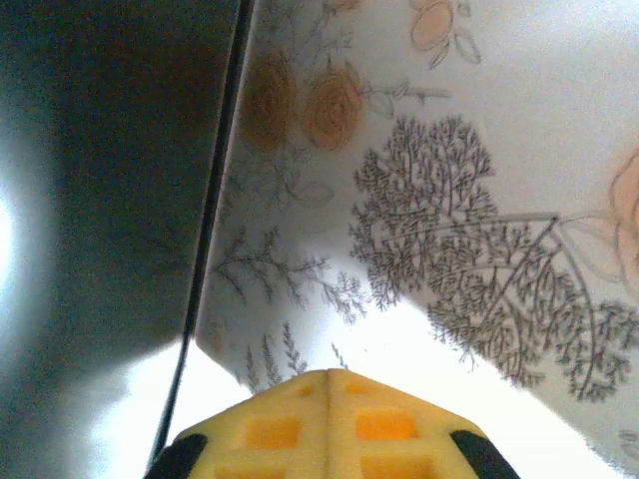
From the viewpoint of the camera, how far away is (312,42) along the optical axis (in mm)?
136

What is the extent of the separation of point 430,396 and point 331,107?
0.10 meters

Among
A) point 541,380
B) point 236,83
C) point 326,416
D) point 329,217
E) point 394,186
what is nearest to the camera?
point 326,416

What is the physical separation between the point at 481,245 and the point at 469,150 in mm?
24

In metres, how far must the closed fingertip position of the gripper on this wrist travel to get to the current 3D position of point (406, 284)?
0.04

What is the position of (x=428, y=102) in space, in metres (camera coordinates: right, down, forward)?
(0.028, -0.037, 0.104)

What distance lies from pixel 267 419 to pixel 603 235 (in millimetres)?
75

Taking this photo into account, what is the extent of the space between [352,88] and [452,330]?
79 millimetres

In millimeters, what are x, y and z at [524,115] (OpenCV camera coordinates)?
(45, -28, 86)

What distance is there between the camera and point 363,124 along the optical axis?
0.12 metres

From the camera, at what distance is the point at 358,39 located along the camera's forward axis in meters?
0.12

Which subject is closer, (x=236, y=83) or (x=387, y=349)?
(x=387, y=349)

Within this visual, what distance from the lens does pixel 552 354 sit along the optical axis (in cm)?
8.7

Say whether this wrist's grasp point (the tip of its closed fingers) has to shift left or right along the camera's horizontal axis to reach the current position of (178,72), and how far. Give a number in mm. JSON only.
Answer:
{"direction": "left", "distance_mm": 58}

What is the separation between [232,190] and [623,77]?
0.498 ft

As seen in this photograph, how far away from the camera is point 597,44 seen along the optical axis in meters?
0.07

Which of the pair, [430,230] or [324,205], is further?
[324,205]

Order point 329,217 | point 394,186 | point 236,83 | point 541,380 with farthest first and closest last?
point 236,83, point 329,217, point 394,186, point 541,380

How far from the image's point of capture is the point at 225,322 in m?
0.20

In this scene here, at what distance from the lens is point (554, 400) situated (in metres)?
0.09

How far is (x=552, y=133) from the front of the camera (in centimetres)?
8.2

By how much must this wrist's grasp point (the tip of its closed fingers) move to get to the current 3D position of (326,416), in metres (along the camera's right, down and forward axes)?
(0.000, -0.004, -0.025)

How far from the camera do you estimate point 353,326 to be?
0.438 feet

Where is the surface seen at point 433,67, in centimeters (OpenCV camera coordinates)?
(2.9, -4.5, 10.2)

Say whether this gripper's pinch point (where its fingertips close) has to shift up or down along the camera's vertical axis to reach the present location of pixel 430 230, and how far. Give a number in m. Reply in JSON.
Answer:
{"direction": "up", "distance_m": 0.038}

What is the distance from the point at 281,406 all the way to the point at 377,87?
92mm

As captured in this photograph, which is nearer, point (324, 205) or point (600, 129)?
point (600, 129)
